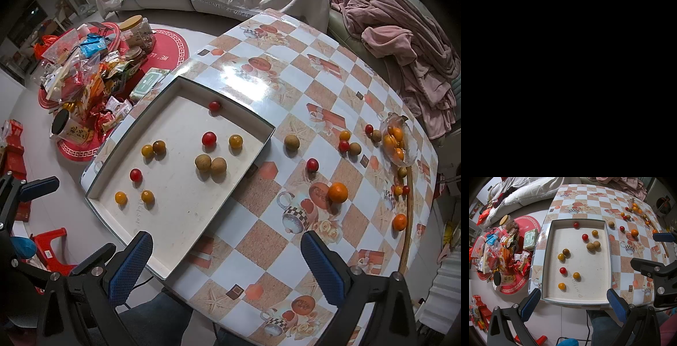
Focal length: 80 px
Question: Camera-wise, point (511,220) or the shallow tray near (609,254), which is closer?
Answer: The shallow tray near (609,254)

Question: Does point (553,327) lie farther from the camera than point (629,284)? Answer yes or no.
Answer: Yes

Question: So is point (600,289) further from the camera than 10 centimeters, would you say? Answer yes or no.
Answer: Yes

Question: I need to know: is point (557,212) over 10 centimeters from the camera? Answer yes or no.
Answer: Yes

Question: If I'm looking through this camera, how far away is point (620,308)? Measure in cm.
Answer: Around 6.7 centimeters

Question: Point (636,297) is how far from the camera? Measure in cm.
Answer: Around 22.7 centimeters

